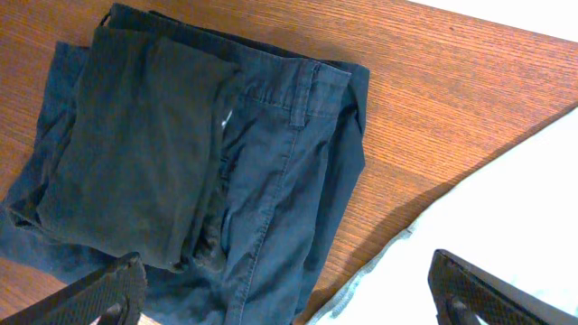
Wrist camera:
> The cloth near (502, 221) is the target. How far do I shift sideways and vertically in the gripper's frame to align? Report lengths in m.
0.174 m right, then 0.075 m down.
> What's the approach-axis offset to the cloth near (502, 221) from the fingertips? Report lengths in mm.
122 mm.
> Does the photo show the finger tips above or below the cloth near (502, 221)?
Below.
